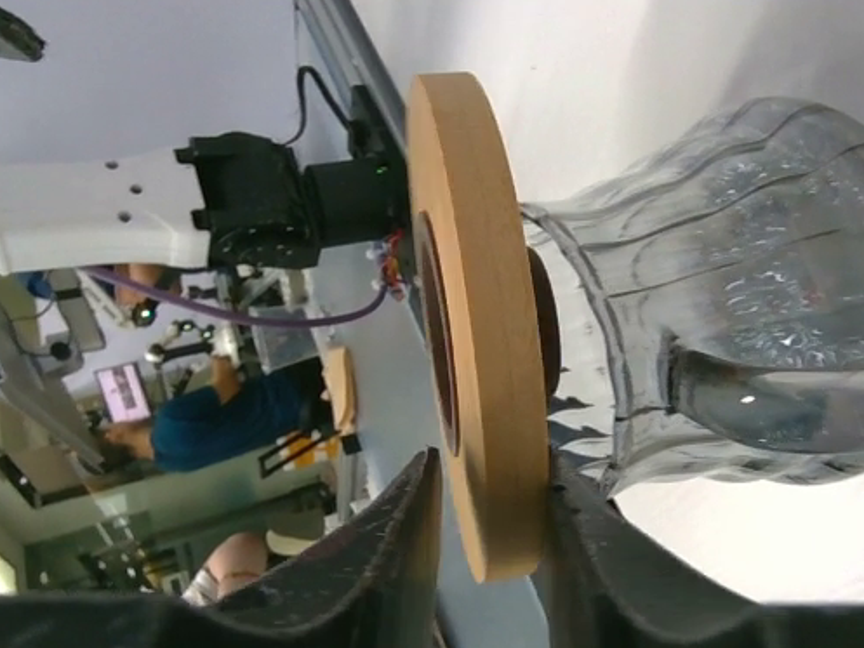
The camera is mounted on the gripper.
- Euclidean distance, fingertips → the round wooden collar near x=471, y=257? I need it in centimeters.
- 5.5 centimeters.
